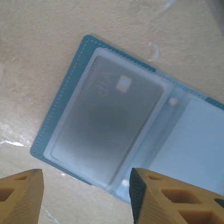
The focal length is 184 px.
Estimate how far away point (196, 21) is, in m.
0.133
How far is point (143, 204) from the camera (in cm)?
7.8
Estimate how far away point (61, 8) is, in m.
0.138
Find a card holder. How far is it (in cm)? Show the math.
Location: (162, 121)
Endpoints: (121, 200), (178, 82)
Size in the image = sqrt((178 - 121)**2 + (200 - 82)**2) = 131 px
Actual size ~ 10.6 cm
Depth = focal length * actual size / size in the image = 184 * 10.6 / 131 = 14.9 cm
